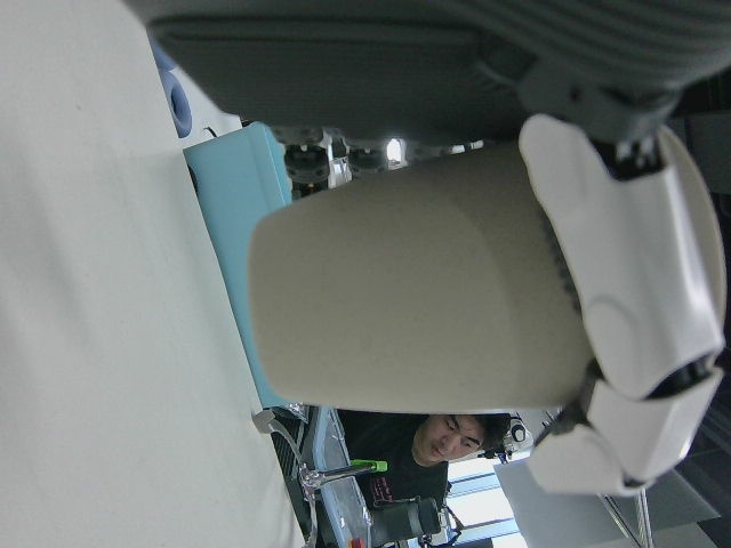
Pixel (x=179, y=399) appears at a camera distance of 0.407 meters.
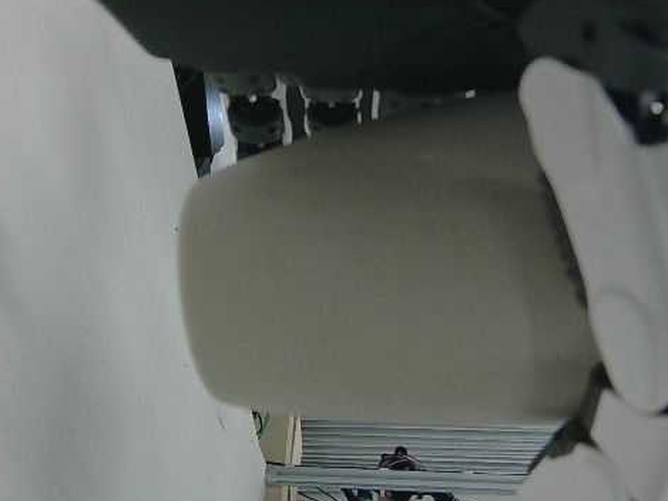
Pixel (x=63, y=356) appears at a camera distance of 0.428 meters.
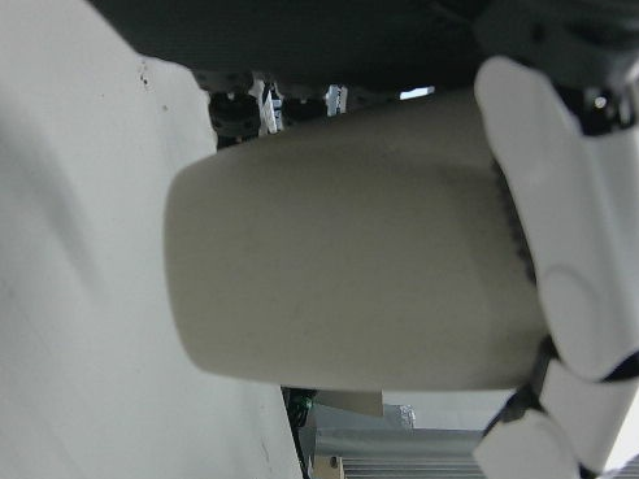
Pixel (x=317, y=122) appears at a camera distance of 0.124 meters.
